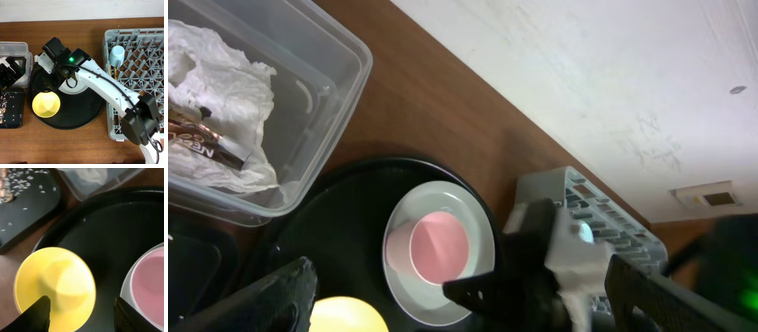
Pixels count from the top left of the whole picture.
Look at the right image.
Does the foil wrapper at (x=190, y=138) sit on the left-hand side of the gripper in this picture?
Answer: Yes.
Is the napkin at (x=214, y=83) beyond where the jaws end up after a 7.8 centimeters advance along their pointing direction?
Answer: Yes.
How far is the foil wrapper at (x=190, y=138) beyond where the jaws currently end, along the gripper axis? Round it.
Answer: 16 centimeters.
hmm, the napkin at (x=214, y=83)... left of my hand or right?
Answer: Left.
